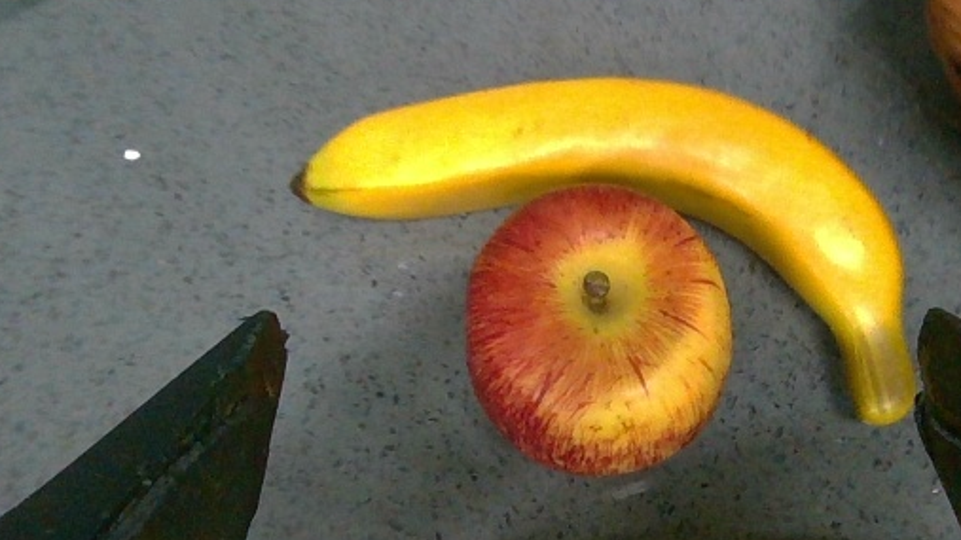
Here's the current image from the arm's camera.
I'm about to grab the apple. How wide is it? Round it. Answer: 0.06 m
